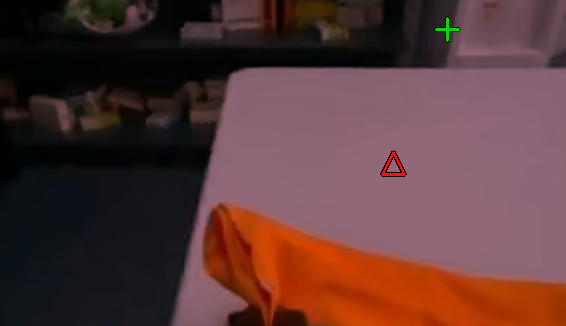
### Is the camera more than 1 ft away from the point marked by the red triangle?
Yes

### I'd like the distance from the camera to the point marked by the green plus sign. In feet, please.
5.1 ft

